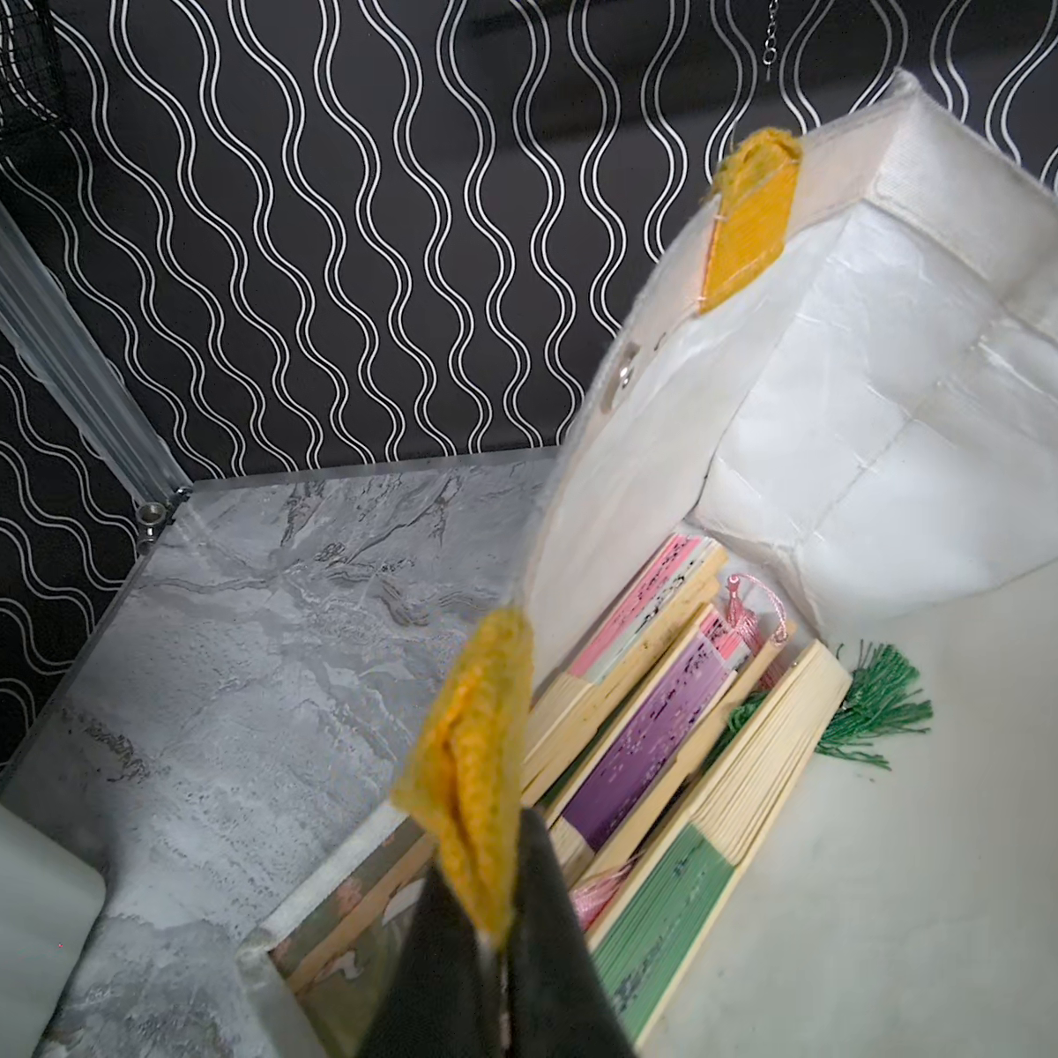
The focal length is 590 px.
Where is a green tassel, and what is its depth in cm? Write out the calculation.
Location: (876, 706)
Edge pixels: (860, 763), (909, 661)
Apparent size = √((909 − 860)² + (763 − 661)²) = 113 px
Real size ≈ 5.4 cm
Distance from the camera = focal length × real size ÷ apparent size = 590 × 5.4 ÷ 113 = 28.2 cm
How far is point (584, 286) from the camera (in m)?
0.436
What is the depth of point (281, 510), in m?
0.509
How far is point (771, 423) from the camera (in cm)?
26.1
